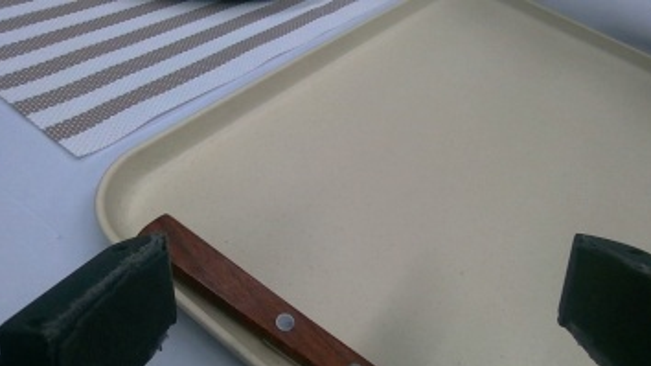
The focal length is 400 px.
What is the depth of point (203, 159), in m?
0.18
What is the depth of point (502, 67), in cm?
28.8
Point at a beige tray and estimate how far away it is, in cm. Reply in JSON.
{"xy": [398, 177], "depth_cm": 19.8}
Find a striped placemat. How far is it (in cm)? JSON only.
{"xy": [94, 65], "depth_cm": 20.9}
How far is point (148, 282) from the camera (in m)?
0.08
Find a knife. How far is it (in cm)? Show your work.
Location: (208, 271)
Opposite edges: (291, 358), (316, 324)
Size in the image = √((316 - 291)² + (358 - 324)²) = 42 px
Real size ≈ 1.3 cm
Distance from the camera = focal length × real size / size in the image = 400 × 1.3 / 42 = 12.4 cm
